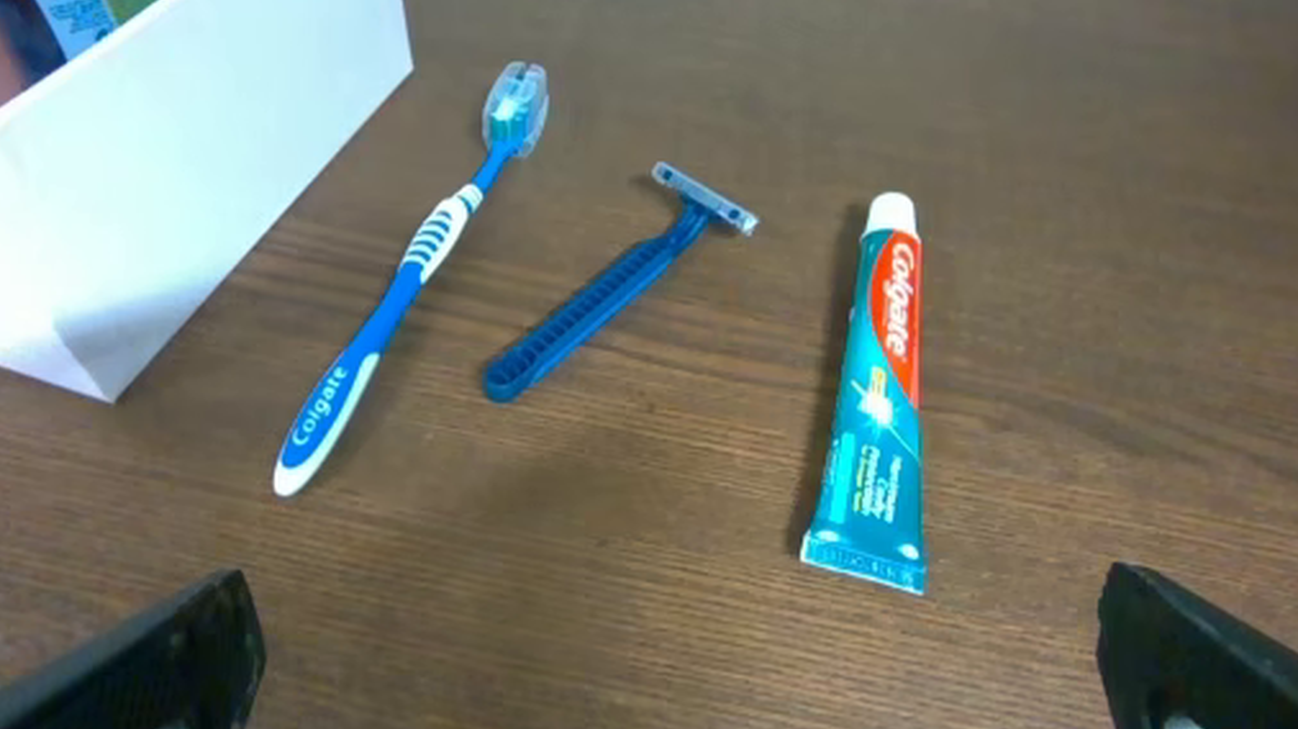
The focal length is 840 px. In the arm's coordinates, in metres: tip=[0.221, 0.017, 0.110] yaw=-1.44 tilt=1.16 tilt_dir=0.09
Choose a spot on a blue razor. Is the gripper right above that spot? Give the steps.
Blue razor: at (527, 363)
Going straight down, the gripper lands: below the picture
Error right in the picture: about -0.034 m
Error up in the picture: about 0.127 m
Picture right, in the arm's axes = (cos(yaw), sin(yaw)) = (cos(-1.44), sin(-1.44)) = (0.130, -0.991)
Picture up, in the arm's axes = (-sin(yaw), cos(yaw)) = (0.991, 0.130)
Move = error right * picture right + error up * picture up = -0.034 * (0.130, -0.991) + 0.127 * (0.991, 0.130) = (0.121, 0.050) m
Goal = tip + move = (0.221, 0.017) + (0.121, 0.050) = (0.342, 0.067) m
Distance to move = sqrt(0.121^2 + 0.050^2) = 0.131 m
Lined up (within 0.02 m)? 0.131 >= 0.02, so no
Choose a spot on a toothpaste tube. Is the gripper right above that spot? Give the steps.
Toothpaste tube: at (863, 542)
Going straight down, the gripper lands: below the picture
Error right in the picture: about 0.065 m
Error up in the picture: about 0.068 m
Picture right, in the arm's axes = (cos(yaw), sin(yaw)) = (cos(-1.44), sin(-1.44)) = (0.130, -0.991)
Picture up, in the arm's axes = (-sin(yaw), cos(yaw)) = (0.991, 0.130)
Move = error right * picture right + error up * picture up = 0.065 * (0.130, -0.991) + 0.068 * (0.991, 0.130) = (0.076, -0.056) m
Goal = tip + move = (0.221, 0.017) + (0.076, -0.056) = (0.297, -0.039) m
Distance to move = sqrt(0.076^2 + (-0.056)^2) = 0.094 m
Lined up (within 0.02 m)? 0.094 >= 0.02, so no
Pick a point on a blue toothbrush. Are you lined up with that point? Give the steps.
Blue toothbrush: at (516, 106)
Going straight down, the gripper lands: below the picture
Error right in the picture: about -0.050 m
Error up in the picture: about 0.240 m
Picture right, in the arm's axes = (cos(yaw), sin(yaw)) = (cos(-1.44), sin(-1.44)) = (0.130, -0.991)
Picture up, in the arm's axes = (-sin(yaw), cos(yaw)) = (0.991, 0.130)
Move = error right * picture right + error up * picture up = -0.050 * (0.130, -0.991) + 0.240 * (0.991, 0.130) = (0.231, 0.081) m
Goal = tip + move = (0.221, 0.017) + (0.231, 0.081) = (0.452, 0.098) m
Distance to move = sqrt(0.231^2 + 0.081^2) = 0.245 m
Lined up (within 0.02 m)? 0.245 >= 0.02, so no
